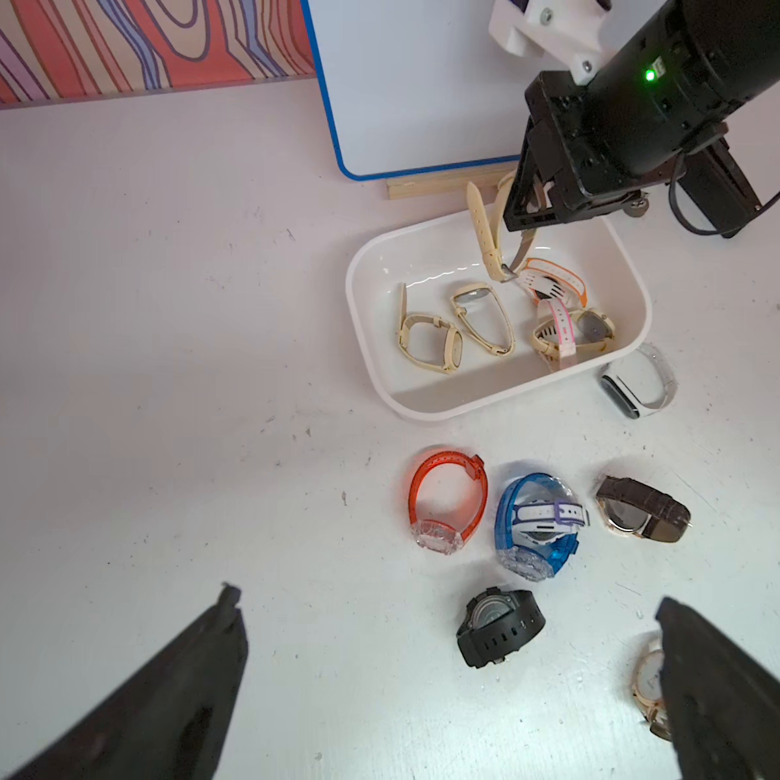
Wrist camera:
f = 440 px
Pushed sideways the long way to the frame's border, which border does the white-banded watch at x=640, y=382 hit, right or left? Left
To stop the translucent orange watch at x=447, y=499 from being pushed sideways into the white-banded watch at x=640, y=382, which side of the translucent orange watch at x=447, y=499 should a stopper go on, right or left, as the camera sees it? Right
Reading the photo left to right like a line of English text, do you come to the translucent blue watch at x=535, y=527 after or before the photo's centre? After
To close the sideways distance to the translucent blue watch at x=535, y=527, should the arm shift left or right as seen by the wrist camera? Right
